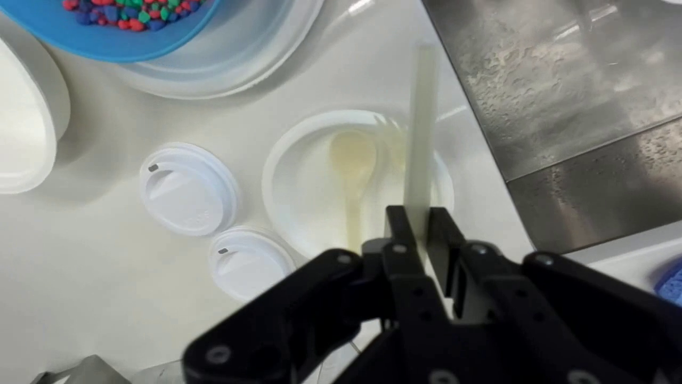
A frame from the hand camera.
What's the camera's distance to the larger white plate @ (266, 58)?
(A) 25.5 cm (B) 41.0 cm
A

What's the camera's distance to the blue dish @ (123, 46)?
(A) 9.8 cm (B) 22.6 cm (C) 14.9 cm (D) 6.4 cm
B

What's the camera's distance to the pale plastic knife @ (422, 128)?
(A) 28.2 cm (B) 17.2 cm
B

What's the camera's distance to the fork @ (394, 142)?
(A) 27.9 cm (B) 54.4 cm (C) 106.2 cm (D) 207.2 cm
A

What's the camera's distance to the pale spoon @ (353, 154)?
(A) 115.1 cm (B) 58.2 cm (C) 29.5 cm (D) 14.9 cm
C

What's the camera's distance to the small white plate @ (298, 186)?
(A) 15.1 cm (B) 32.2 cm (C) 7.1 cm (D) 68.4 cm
B

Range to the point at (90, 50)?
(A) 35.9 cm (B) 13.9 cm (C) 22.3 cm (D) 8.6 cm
C

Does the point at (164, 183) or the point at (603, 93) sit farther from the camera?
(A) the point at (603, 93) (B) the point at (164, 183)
A

